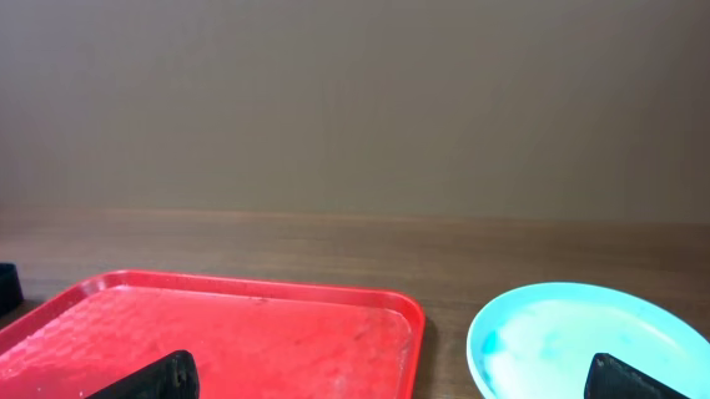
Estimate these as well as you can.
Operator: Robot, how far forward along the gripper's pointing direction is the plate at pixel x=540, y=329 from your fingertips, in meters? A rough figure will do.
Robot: 0.22m.
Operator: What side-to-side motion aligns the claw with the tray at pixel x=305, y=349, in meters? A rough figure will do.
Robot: 0.08m left.
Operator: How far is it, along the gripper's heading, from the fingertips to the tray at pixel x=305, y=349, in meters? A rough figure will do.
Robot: 0.22m.
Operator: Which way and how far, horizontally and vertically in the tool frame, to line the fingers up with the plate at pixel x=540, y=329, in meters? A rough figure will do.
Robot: 0.13m right, then 0.17m down.
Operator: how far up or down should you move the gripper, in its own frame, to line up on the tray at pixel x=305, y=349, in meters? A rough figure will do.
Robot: 0.19m down.
